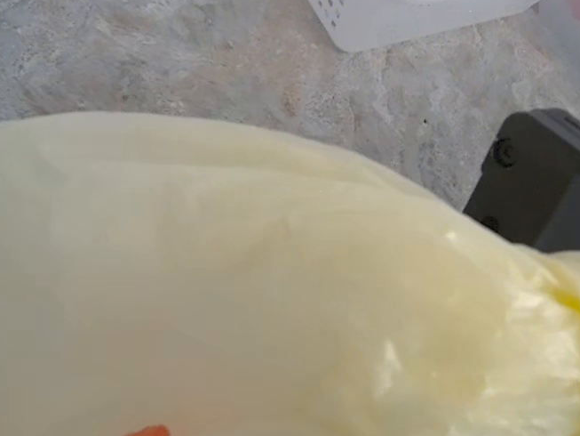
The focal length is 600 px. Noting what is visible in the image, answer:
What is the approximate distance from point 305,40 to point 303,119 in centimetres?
7.5

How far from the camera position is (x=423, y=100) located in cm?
51.1

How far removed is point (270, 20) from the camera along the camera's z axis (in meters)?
0.482

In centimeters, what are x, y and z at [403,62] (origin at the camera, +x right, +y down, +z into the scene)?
(10.4, -12.9, 52.2)

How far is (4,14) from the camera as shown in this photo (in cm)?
39.7

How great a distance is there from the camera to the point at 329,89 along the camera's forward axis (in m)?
0.473

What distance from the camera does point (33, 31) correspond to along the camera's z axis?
39.8 cm

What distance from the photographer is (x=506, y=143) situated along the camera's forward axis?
153mm

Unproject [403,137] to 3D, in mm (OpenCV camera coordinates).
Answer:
(95, -61, 480)

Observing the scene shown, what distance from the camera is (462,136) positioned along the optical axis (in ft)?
1.673

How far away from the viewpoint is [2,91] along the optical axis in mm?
372

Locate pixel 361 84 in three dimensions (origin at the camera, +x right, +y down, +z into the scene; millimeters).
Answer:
(61, -102, 489)

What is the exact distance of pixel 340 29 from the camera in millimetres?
475
